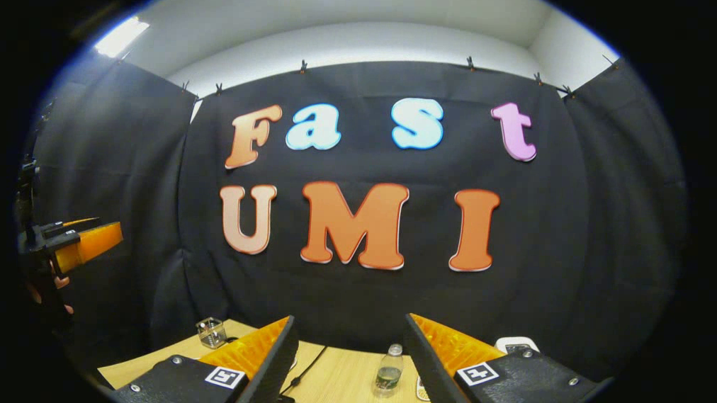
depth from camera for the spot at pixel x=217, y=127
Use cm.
76.3cm
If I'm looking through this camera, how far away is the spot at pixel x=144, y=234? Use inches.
26.3in
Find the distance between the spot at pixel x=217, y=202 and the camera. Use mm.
780mm
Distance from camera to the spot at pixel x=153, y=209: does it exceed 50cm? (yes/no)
Yes
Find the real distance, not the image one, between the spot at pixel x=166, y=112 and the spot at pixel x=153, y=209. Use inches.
19.8in
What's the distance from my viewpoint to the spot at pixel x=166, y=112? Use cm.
70.3cm
